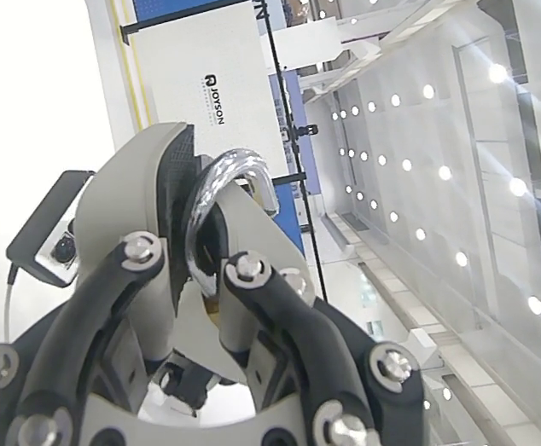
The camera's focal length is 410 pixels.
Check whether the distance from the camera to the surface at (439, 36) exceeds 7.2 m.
no

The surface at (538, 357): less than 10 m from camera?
yes

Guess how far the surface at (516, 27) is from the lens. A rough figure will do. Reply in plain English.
In camera coordinates, the surface at (516, 27) has a depth of 4.5 m.

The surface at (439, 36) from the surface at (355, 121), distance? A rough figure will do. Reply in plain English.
The Euclidean distance from the surface at (439, 36) to the surface at (355, 121) measures 2.0 m.

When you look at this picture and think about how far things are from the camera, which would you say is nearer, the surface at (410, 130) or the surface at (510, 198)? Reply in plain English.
Between the surface at (410, 130) and the surface at (510, 198), the lens is nearest to the surface at (510, 198).

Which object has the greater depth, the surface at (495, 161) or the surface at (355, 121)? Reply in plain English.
Of the surface at (495, 161) and the surface at (355, 121), the one farther from the camera is the surface at (355, 121).

